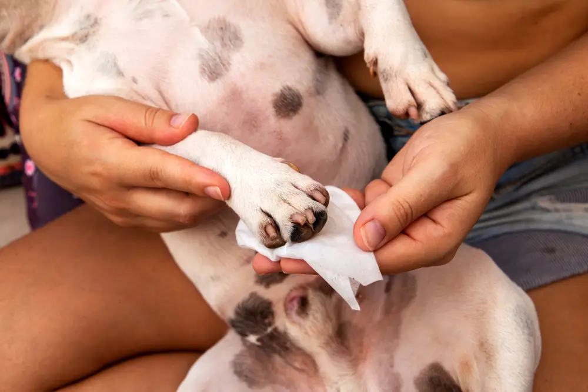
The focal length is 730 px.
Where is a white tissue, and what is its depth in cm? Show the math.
Location: (327, 250)
Opposite edges: (239, 221), (377, 265)
Size in the image = √((377 − 239)² + (265 − 221)²) = 145 px
Actual size ≈ 8.7 cm
Depth = focal length × actual size ÷ size in the image = 730 × 8.7 ÷ 145 = 43.8 cm
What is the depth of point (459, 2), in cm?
58.7
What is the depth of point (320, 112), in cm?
57.4
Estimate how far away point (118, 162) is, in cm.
49.3
